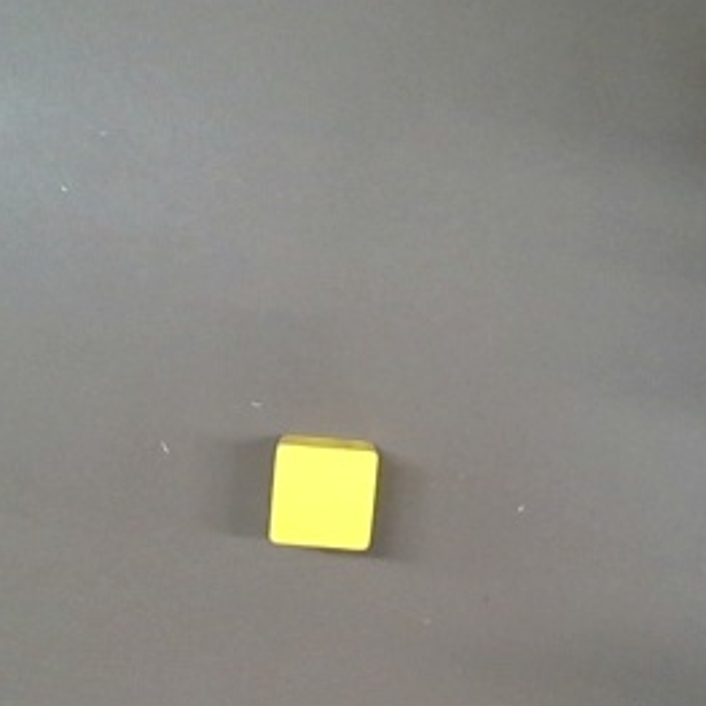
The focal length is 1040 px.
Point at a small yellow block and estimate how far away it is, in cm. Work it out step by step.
Pixel: (326, 476)
Edges: (319, 545), (328, 438)
Size in pixels = √((328 - 319)² + (545 - 438)²) = 107 px
Real size ≈ 5.3 cm
Distance from the camera = focal length × real size / size in pixels = 1040 × 5.3 / 107 = 51.5 cm
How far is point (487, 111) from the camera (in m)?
0.523
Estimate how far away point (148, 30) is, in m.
0.523
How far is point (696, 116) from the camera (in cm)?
51.9
